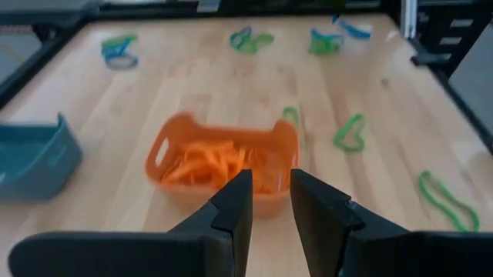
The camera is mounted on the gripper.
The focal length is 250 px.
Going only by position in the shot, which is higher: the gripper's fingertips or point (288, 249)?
the gripper's fingertips

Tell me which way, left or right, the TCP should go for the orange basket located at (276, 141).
right

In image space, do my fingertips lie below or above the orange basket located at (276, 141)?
below

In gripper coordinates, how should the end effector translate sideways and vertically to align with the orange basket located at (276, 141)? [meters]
right: 0.022 metres, down: 0.048 metres

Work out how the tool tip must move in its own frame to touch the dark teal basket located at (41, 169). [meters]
left: 0.235 metres, down: 0.065 metres, forward: 0.143 metres

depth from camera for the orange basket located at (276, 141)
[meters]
approx. 0.301 metres

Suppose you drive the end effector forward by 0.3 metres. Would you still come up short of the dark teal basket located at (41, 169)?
no

